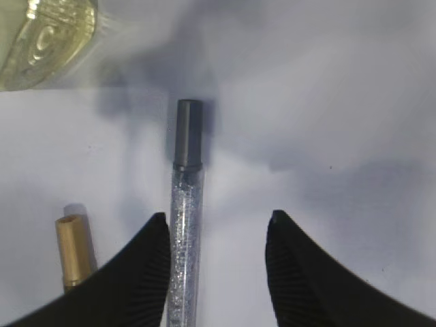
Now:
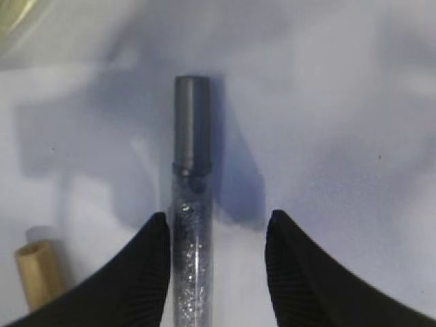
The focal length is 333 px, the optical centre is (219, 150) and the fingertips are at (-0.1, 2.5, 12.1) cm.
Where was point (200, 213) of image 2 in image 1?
[191, 200]
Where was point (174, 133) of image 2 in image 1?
[175, 139]
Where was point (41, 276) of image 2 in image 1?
[73, 239]
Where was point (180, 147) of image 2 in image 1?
[178, 150]
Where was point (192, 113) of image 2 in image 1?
[188, 125]
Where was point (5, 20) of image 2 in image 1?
[62, 58]
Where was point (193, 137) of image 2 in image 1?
[188, 143]
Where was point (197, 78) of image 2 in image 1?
[194, 101]
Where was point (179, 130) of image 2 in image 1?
[178, 137]
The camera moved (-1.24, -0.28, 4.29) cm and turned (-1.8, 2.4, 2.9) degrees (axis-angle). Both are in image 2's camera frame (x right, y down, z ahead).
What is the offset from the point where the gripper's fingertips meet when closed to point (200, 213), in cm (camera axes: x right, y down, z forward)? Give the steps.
In image 1: (191, 200)
Lens distortion: small
With the camera's turn undone = (191, 200) rotated by (1.8, -2.4, -2.9) degrees = (179, 191)
Disparity in y = 191 - 213 = -22 px
Pixels from centre = 191 - 150 = 41 px
Depth = (focal length * move down - pixels from centre * move ahead) / disparity = (333 * (-0.28) - 41 * 4.29) / (-22) = (-93.24 - 175.89) / (-22) = -269.13 / (-22) = 12.2 cm
Right of the camera = (x - centre x) * depth / focal length = (200 - 219) * 12.2 / 333 = -0.7 cm
Down from the camera = (y - centre y) * depth / focal length = (213 - 150) * 12.2 / 333 = 2.3 cm
Offset = (right, down, depth) - fingertips = (-0.7, 2.3, 12.2) - (-0.1, 2.5, 12.1) = (-0.6, -0.2, 0.1) cm
Between the fingers? yes
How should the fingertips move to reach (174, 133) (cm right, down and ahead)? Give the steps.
In image 1: (175, 139)
Lens distortion: small
With the camera's turn undone = (175, 139) rotated by (1.8, -2.4, -2.9) degrees = (160, 131)
Disparity in x = 160 - 174 = -14 px
Pixels from centre = 160 - 219 = -59 px
Depth = (focal length * move right - pixels from centre * move ahead) / disparity = (333 * (-1.24) - (-59) * 4.29) / (-14) = (-412.92 - (-253.11)) / (-14) = -159.81 / (-14) = 11.4 cm
Right of the camera = (x - centre x) * depth / focal length = (174 - 219) * 11.4 / 333 = -1.5 cm
Down from the camera = (y - centre y) * depth / focal length = (133 - 150) * 11.4 / 333 = -0.6 cm
Offset = (right, down, depth) - fingertips = (-1.5, -0.6, 11.4) - (-0.1, 2.5, 12.1) = (-1.4, -3.1, -0.7) cm
Between the fingers? no
